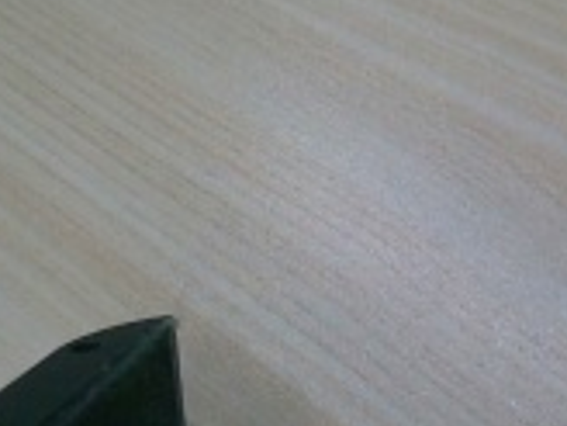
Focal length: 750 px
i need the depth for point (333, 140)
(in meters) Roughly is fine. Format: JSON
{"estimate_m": 0.13}
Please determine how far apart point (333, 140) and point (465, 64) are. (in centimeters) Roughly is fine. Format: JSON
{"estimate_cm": 3}
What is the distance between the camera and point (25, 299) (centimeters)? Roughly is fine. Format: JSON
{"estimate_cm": 12}
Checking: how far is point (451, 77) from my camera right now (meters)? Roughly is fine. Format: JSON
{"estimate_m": 0.13}
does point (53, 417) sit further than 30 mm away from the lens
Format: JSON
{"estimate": true}
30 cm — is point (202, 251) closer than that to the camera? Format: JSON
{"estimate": true}
